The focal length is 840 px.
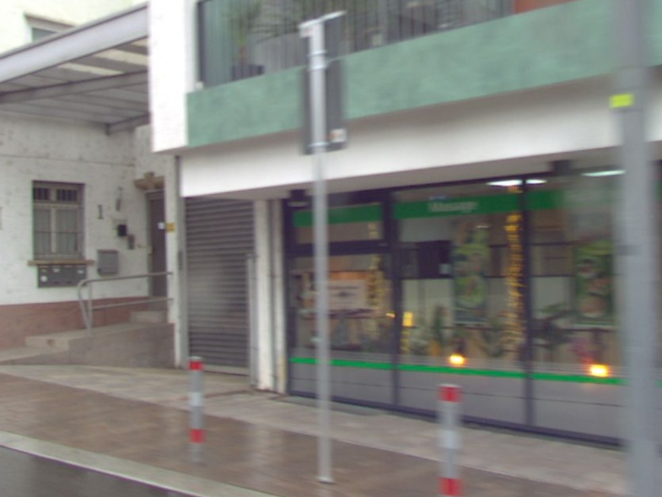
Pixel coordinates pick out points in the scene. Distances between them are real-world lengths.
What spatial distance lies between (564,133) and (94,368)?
8706 mm

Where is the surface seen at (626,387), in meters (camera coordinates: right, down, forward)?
(2.53, 1.16, 7.44)

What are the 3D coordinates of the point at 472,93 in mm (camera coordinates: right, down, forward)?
(1103, -1185, 6686)

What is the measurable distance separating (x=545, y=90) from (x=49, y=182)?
955cm

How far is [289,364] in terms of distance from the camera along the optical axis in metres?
9.84

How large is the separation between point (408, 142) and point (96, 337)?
24.6 ft

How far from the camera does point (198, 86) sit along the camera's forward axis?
8784 mm

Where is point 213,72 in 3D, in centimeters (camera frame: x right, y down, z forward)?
(-125, -182, 885)

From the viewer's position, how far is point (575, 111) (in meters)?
6.41

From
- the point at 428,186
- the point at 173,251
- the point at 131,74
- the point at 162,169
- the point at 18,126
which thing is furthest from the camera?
the point at 173,251

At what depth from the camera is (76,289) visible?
13977mm

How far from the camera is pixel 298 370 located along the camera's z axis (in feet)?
32.3

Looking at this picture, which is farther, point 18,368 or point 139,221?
point 139,221

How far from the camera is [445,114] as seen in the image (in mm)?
7110

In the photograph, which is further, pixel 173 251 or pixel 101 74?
pixel 173 251

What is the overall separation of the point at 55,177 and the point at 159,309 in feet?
9.60

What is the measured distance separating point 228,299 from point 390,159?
6400 millimetres

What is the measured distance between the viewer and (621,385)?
7555 mm

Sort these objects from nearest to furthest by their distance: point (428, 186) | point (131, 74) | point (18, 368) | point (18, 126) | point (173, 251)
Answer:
1. point (428, 186)
2. point (131, 74)
3. point (18, 368)
4. point (18, 126)
5. point (173, 251)

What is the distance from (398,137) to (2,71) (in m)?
6.23

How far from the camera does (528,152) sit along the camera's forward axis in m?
6.61

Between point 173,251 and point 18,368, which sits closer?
point 18,368

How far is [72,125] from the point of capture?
14164 millimetres
